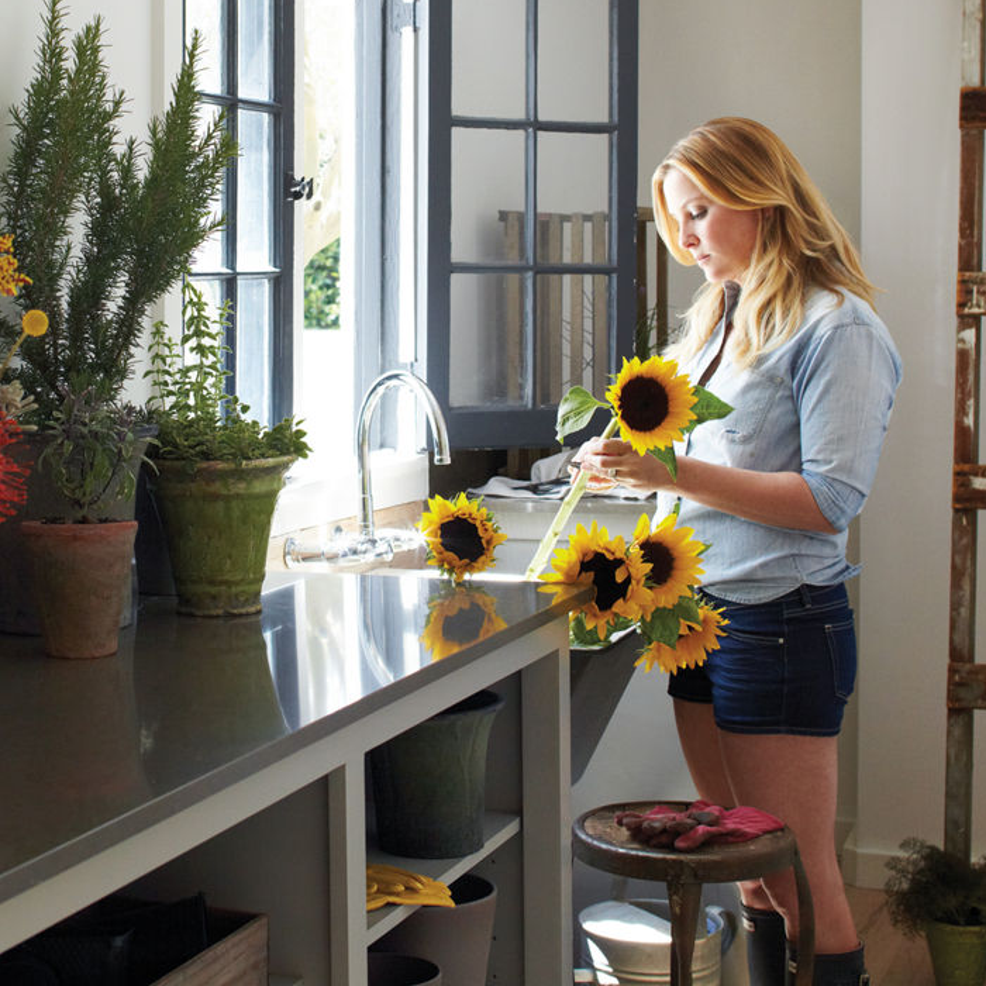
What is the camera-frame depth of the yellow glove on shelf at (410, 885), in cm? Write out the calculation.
Edge pixels: (365, 893), (449, 888)
True span parallel to the image plane ≈ 9.5 cm
Span in the image = √((449 − 365)² + (893 − 888)²) = 84 px
Focal length ≈ 1640 px
Depth = focal length × true span ÷ span in the image = 1640 × 9.5 ÷ 84 = 185.5 cm
